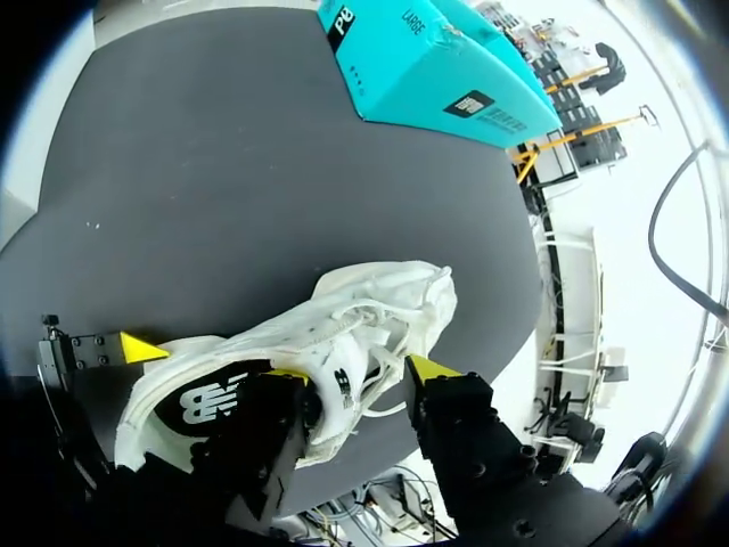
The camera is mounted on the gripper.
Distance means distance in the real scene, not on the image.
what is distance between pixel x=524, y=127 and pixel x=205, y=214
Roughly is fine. As the crow flies, pixel x=524, y=127 to pixel x=205, y=214 is 49 centimeters.
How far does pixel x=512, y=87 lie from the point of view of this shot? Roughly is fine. Seen from the camera, pixel x=512, y=87 lies at a depth of 19 centimeters.
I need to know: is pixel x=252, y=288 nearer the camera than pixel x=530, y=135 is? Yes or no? yes
